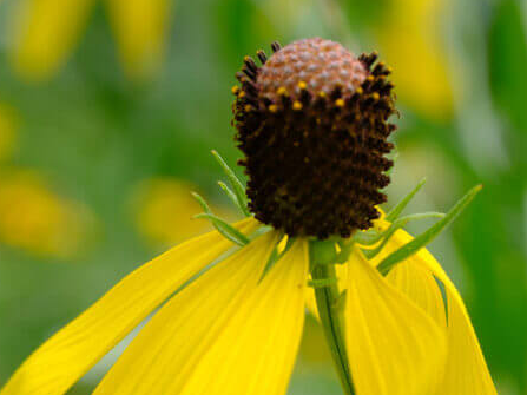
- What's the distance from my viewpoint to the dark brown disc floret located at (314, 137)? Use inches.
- ~6.1 inches
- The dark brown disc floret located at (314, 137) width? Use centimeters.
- ~1.6 centimeters
